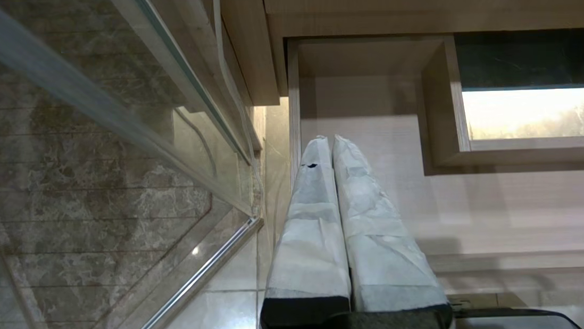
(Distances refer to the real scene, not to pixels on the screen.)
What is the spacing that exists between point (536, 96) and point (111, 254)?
1.039m

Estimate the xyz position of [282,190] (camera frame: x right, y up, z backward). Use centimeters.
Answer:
(-2.7, -7.0, -92.4)

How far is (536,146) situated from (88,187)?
3.288 feet

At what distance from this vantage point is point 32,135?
96.1 cm

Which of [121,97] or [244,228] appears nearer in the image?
[121,97]

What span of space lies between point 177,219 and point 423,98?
0.652 meters

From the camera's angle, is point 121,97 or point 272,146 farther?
point 272,146

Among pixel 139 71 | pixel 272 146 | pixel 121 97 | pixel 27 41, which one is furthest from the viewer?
pixel 272 146

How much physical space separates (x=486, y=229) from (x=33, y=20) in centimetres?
69.1

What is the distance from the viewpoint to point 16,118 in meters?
0.978

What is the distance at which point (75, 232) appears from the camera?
0.881 metres

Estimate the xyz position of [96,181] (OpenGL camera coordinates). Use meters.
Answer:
(-0.517, -0.046, -0.917)

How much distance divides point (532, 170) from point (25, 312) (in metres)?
1.160

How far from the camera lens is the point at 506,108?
27.55 inches

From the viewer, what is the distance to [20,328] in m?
0.810

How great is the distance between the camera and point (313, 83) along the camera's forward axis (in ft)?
2.317

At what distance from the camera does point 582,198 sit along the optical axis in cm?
63.6

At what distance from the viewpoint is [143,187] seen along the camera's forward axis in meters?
0.912

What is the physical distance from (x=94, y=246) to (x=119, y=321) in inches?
7.61

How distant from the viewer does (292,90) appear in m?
0.575

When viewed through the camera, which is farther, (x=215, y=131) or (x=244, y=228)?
(x=244, y=228)

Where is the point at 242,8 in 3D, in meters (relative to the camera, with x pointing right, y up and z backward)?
(-0.065, 0.205, -0.454)

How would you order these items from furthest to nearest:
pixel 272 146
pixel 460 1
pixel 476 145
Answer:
pixel 272 146, pixel 476 145, pixel 460 1
